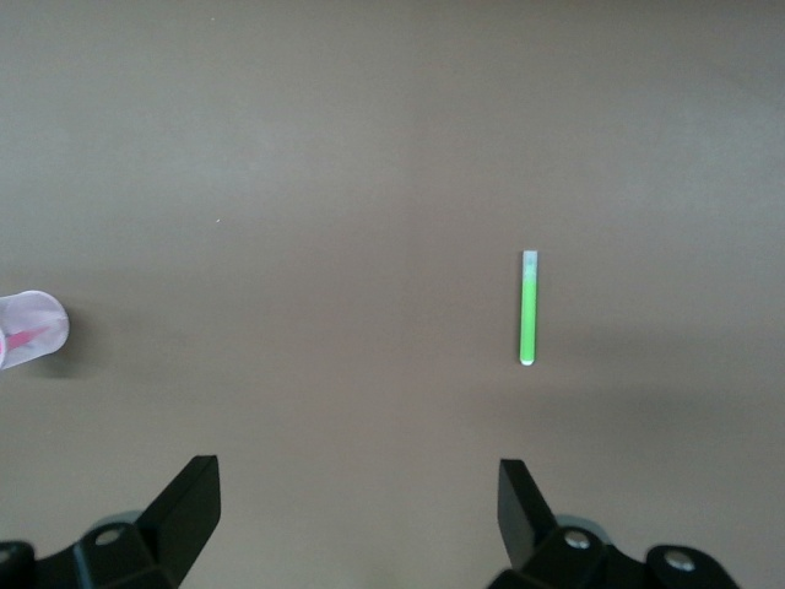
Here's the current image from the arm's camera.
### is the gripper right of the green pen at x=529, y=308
No

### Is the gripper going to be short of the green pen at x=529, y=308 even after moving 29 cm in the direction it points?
Yes

